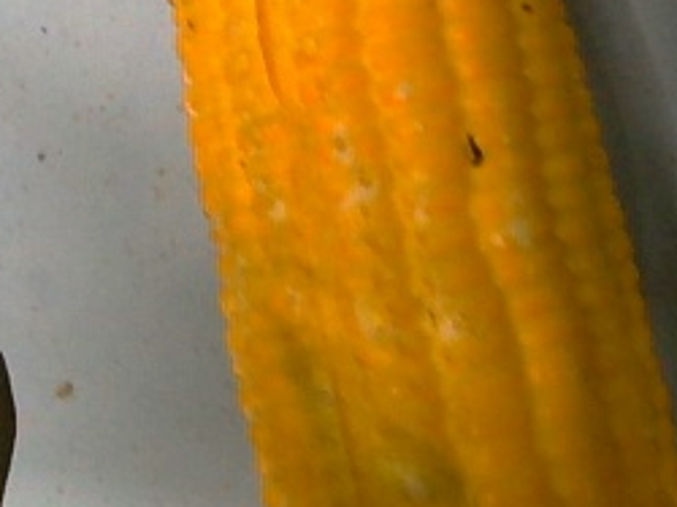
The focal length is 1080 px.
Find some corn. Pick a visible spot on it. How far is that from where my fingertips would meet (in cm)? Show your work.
Where the fingertips would meet: at (435, 380), depth ≈ 10.0 cm
Corn: at (453, 397), depth ≈ 10.9 cm
Ahead = object depth − fingertip depth = 10.9 − 10.0 = 0.9 cm
Right of the fingertips ≈ 0.3 cm
Down from the fingertips ≈ 0.4 cm
Distance = √(ahead² + right² + down²) = √(0.9² + 0.3² + 0.4²) = 1.0 cm
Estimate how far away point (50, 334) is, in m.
0.159
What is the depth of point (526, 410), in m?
0.109
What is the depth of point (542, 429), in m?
0.109
